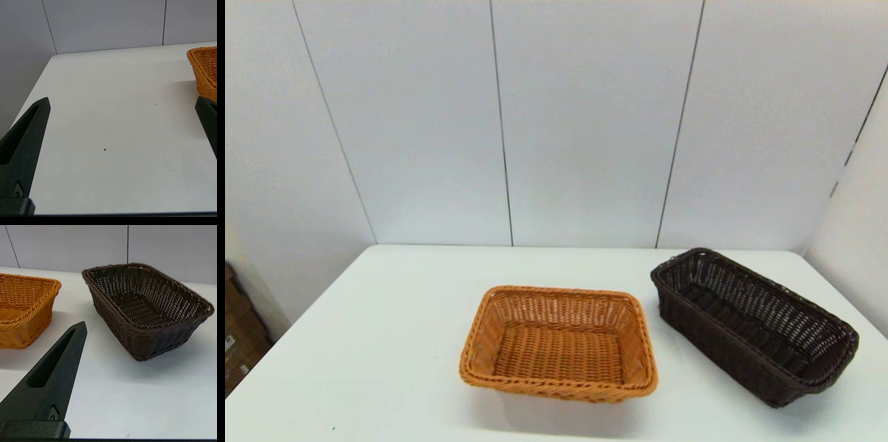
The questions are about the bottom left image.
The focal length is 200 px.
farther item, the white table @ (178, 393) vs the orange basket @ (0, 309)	orange basket
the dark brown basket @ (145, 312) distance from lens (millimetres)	485
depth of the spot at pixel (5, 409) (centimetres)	7.4
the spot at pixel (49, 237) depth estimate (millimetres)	674
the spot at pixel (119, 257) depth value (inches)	25.9
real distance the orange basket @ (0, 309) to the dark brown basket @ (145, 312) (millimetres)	359
